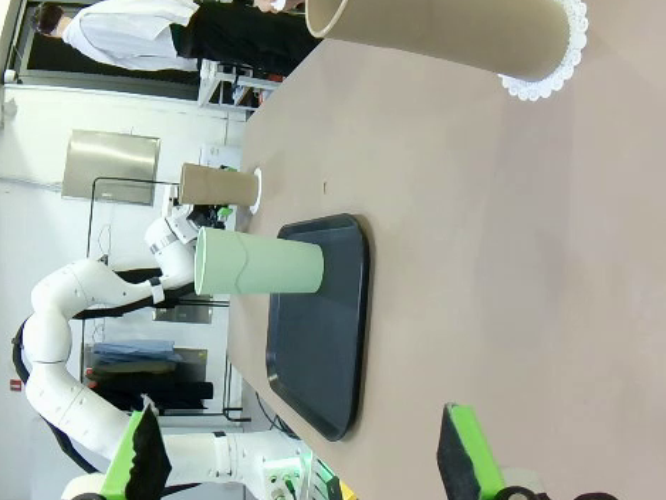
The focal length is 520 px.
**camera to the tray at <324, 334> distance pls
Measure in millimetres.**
I'd say 640 millimetres.

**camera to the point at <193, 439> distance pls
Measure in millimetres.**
I'd say 998 millimetres.

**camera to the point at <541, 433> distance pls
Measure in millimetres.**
I'd say 299 millimetres.

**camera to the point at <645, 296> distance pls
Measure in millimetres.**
I'd say 241 millimetres.

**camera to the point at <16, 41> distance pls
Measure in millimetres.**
I'd say 3845 millimetres.

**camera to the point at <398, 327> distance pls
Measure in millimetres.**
I'd say 483 millimetres.

